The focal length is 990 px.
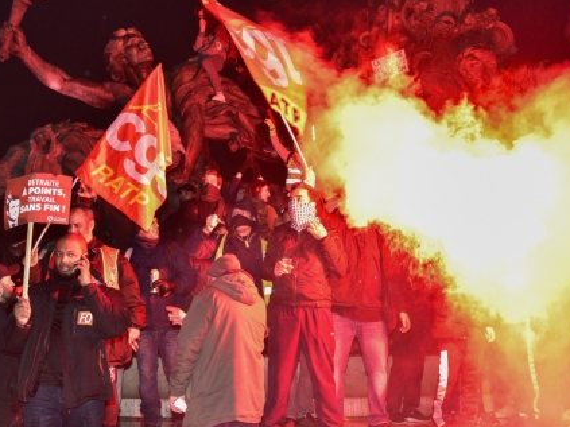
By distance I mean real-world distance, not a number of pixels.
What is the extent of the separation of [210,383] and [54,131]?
6378 mm

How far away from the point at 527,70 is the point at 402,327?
15.3ft

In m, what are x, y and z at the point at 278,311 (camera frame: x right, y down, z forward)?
(-0.06, 0.84, 8.43)

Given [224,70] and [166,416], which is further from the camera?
[224,70]

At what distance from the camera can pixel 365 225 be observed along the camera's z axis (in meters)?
9.19

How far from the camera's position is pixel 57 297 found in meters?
6.65

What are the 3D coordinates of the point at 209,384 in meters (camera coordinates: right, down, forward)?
(-0.50, 1.14, 6.57)

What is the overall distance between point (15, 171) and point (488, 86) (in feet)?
19.4

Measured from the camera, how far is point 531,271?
9598 millimetres

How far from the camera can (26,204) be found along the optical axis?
7.41 metres

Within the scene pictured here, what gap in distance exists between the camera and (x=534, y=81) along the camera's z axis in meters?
10.9

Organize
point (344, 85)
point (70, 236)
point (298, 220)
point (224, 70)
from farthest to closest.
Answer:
point (224, 70), point (344, 85), point (298, 220), point (70, 236)

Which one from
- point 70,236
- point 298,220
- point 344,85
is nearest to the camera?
point 70,236

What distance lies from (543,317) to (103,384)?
4605 millimetres

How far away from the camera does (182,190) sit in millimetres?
9866

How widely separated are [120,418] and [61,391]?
353 centimetres

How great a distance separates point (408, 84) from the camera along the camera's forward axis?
399 inches

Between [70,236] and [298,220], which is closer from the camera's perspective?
[70,236]

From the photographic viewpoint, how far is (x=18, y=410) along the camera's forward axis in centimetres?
664

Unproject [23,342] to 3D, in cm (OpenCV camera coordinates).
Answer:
(-174, 86, 655)

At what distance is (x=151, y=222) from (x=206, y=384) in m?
2.47

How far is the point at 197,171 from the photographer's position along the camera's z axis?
489 inches

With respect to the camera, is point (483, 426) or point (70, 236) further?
point (483, 426)
